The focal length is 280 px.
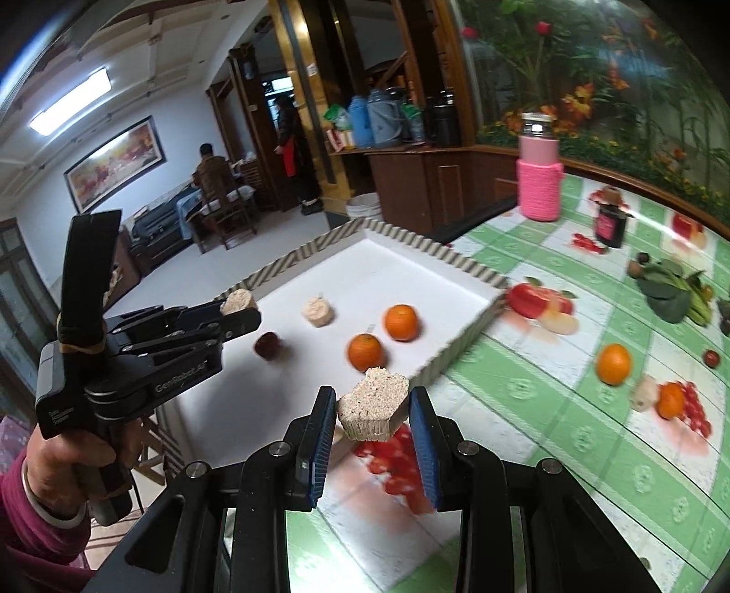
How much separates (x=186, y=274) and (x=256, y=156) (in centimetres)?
178.5

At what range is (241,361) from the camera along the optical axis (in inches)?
10.51

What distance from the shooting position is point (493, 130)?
3.400 feet

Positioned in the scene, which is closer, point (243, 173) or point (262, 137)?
point (262, 137)

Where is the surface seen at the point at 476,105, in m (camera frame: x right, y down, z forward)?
(0.536, -1.080, 0.995)

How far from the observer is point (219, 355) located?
0.488 feet

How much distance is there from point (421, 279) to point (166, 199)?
5089mm

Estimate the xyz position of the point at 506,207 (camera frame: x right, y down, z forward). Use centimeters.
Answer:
(25.5, -21.4, 43.9)

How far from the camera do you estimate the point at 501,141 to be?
40.47 inches

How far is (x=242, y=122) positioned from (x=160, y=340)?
15.924 ft

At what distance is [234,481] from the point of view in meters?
0.067

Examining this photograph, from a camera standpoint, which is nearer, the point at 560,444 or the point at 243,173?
the point at 560,444

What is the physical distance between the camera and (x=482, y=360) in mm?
226

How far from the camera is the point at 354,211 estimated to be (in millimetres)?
1863

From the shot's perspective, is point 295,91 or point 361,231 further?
point 295,91

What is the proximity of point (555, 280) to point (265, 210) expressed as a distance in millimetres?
4050

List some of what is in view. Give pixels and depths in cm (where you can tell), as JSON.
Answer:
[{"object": "dark jar", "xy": [609, 226]}, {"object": "beige chunk", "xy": [373, 407], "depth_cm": 10.9}, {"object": "pink-sleeved bottle", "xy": [539, 176], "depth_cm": 33.9}, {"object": "green fruit-print tablecloth", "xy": [548, 438], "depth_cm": 15.9}]

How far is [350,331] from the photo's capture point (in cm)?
27.3
